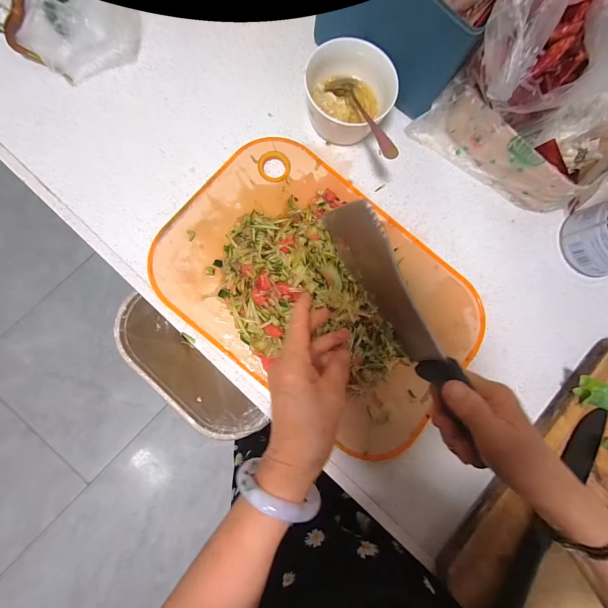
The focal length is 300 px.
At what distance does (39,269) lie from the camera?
3.563ft

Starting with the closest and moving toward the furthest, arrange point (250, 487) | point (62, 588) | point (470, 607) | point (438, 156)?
point (250, 487), point (470, 607), point (438, 156), point (62, 588)

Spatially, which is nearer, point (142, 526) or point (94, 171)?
point (94, 171)

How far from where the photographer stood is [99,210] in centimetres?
37.9

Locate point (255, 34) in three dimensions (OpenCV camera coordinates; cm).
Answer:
(-6.9, -38.3, 42.6)

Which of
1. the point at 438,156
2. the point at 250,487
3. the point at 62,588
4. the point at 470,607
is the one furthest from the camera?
the point at 62,588

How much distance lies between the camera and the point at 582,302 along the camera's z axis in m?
0.428

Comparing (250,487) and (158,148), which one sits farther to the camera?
(158,148)

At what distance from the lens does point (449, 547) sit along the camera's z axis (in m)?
0.362

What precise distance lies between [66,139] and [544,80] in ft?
1.905

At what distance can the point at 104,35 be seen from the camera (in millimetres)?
388

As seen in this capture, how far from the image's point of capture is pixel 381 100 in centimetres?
39.1

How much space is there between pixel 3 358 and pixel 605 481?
153.7 cm

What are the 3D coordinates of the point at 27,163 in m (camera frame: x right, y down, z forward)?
(-0.348, -0.177, 0.377)

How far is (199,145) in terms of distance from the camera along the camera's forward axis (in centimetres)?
40.1

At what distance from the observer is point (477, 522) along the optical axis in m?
0.355

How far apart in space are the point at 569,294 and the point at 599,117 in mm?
223

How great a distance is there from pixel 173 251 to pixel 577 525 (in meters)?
0.453

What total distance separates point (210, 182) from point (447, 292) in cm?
34.2

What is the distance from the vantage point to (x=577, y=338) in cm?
42.2

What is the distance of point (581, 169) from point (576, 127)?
2.06 inches

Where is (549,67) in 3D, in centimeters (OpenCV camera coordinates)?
(27.3, -26.3, 33.3)

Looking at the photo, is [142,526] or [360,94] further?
[142,526]
